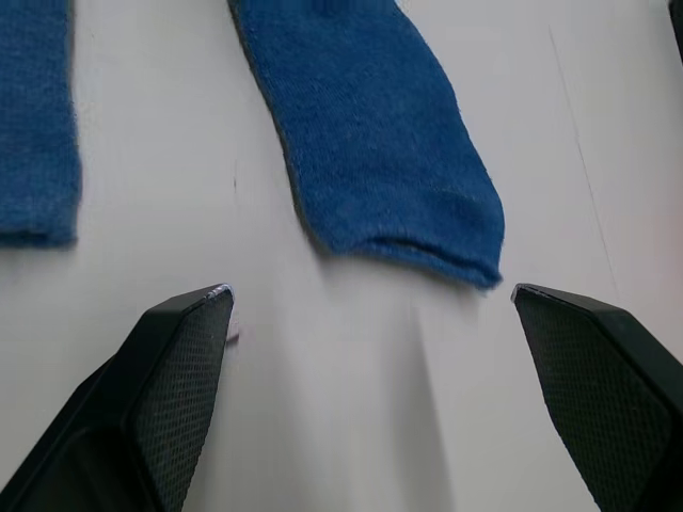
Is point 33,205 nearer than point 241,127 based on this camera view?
Yes

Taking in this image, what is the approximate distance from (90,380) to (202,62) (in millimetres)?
106

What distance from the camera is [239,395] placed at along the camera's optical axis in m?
0.112

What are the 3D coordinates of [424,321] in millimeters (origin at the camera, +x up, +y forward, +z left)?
(-26, 157, -32)

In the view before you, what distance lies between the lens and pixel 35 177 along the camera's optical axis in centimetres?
9.2

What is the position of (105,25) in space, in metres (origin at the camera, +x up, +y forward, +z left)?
(0.064, 0.116, 0.066)

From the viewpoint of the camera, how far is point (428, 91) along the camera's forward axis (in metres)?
0.172

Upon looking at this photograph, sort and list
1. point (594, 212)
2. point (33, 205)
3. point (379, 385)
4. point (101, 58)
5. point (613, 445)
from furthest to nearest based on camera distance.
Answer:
point (594, 212), point (379, 385), point (101, 58), point (33, 205), point (613, 445)

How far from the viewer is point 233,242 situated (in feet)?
0.401

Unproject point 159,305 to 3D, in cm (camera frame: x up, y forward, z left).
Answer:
(-1.0, 8.0, 3.5)

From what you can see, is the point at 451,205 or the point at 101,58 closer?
the point at 101,58

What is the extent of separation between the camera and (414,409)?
145mm

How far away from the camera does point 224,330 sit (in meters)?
0.097

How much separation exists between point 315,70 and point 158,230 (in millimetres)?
83

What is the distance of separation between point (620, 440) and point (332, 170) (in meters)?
0.109

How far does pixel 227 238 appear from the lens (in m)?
0.122

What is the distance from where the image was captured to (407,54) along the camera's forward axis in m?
0.172

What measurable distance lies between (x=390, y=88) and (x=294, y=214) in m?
0.070

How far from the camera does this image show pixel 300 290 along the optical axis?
0.130m

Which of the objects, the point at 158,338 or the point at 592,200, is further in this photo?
the point at 592,200

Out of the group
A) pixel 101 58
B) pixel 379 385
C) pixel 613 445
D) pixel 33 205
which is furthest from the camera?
pixel 379 385

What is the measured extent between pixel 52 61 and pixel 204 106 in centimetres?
3.9
